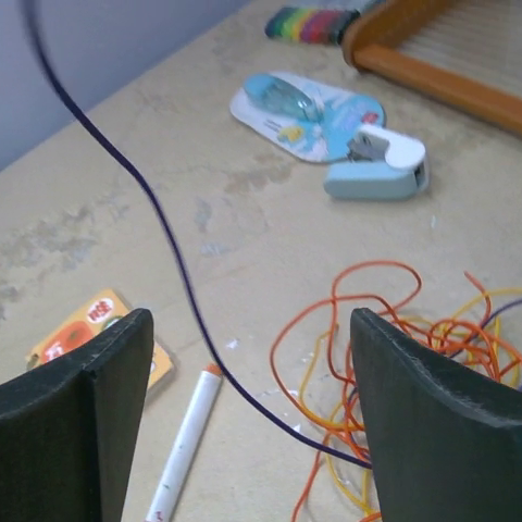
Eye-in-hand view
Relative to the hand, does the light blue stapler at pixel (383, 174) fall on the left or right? right
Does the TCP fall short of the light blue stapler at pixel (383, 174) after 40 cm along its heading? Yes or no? no
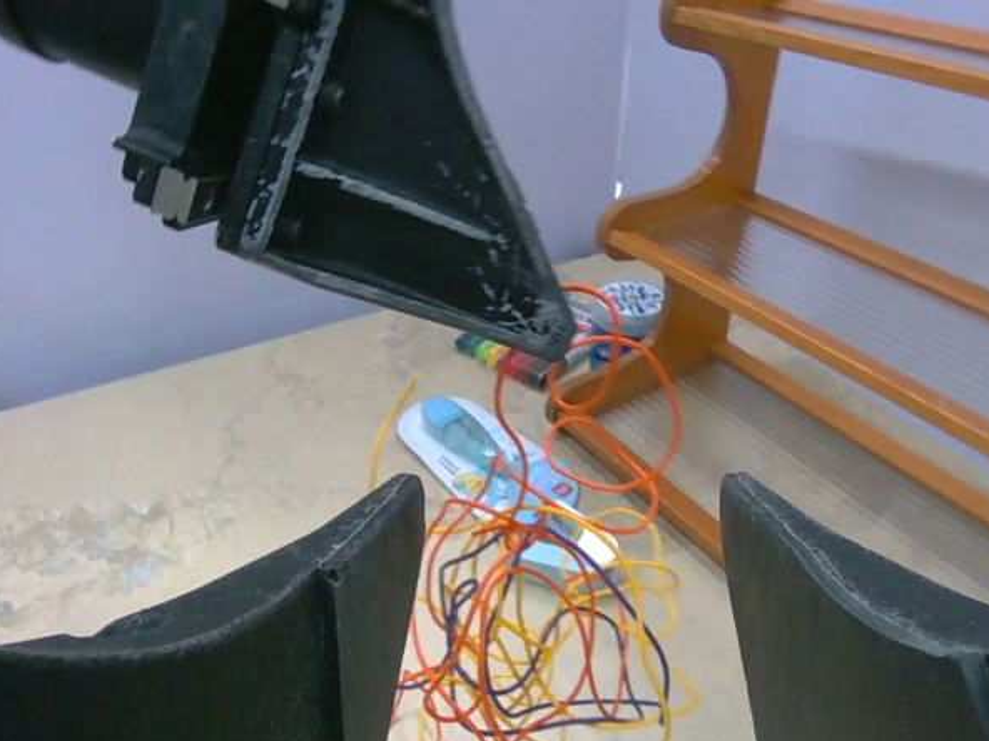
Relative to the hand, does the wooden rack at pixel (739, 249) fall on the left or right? right
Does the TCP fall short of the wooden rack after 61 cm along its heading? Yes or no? no
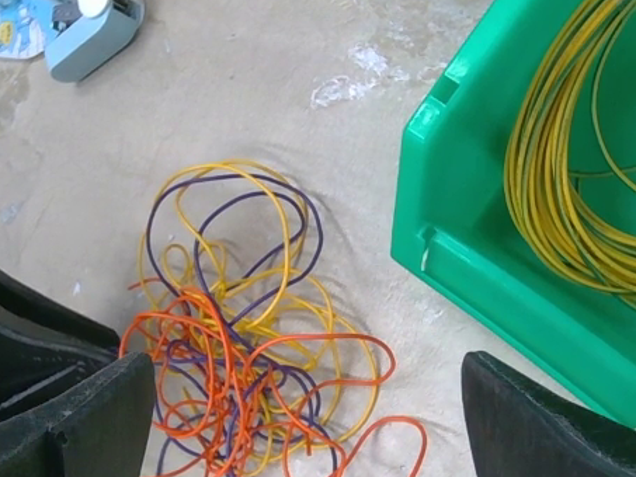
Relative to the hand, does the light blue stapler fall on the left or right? left
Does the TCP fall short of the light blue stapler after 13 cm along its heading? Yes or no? yes
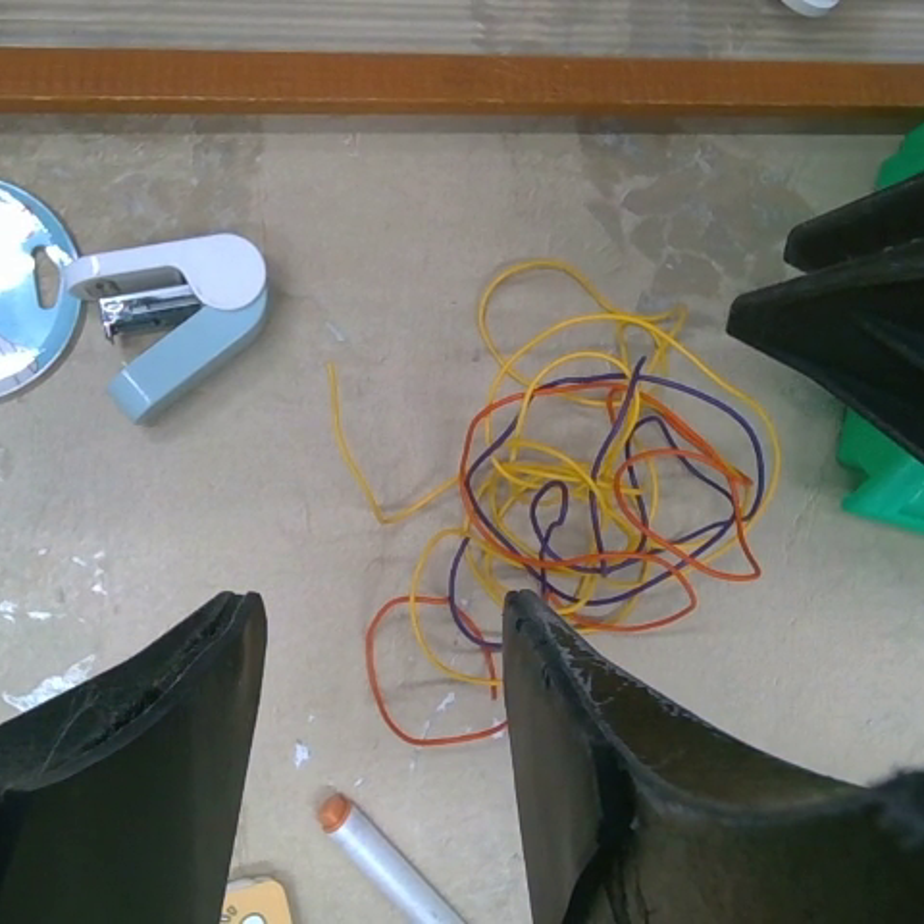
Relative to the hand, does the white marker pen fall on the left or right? left
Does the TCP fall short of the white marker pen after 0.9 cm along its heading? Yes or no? yes
